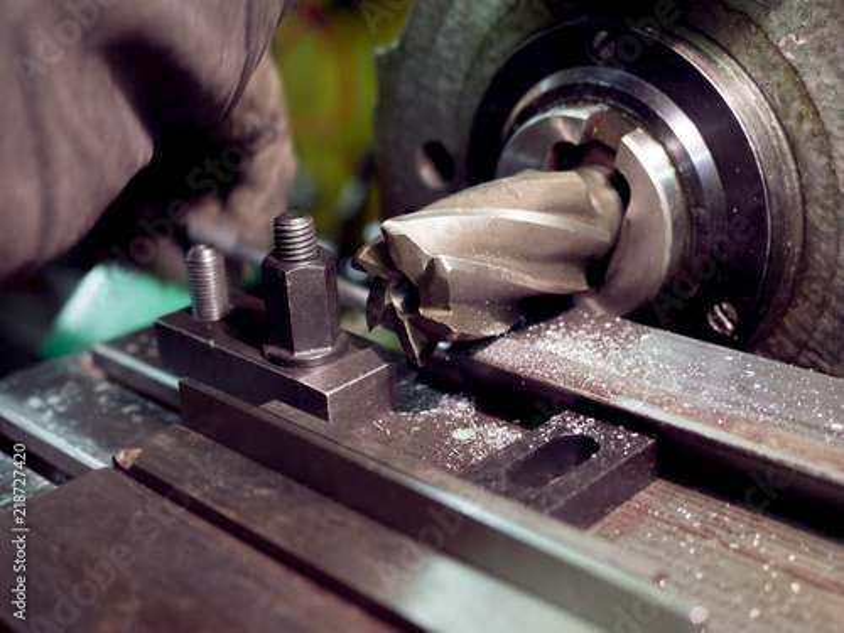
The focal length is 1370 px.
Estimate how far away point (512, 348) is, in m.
0.451
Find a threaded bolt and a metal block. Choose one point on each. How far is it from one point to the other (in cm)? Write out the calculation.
Threaded bolt: pixel (208, 284), depth ≈ 48.6 cm
Metal block: pixel (267, 380), depth ≈ 44.6 cm
Difference in the image plane ≈ 4.1 cm
Depth difference = 48.6 - 44.6 = 4.0 cm
Total distance = √(difference in the image plane² + depth difference²) = √(4.1² + 4.0²) = 5.7 cm
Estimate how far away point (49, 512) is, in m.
0.401
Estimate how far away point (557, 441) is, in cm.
41.4
